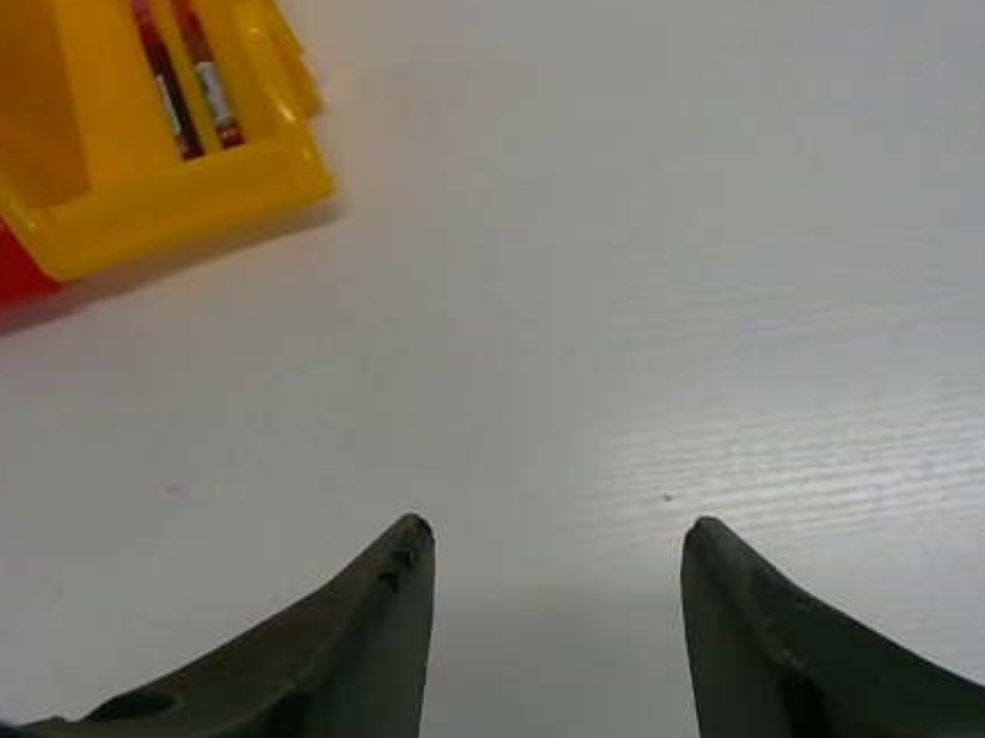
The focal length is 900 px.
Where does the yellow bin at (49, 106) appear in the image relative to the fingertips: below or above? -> Above
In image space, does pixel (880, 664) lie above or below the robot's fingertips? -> Below
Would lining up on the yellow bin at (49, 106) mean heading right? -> No
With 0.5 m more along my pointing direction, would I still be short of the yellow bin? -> No
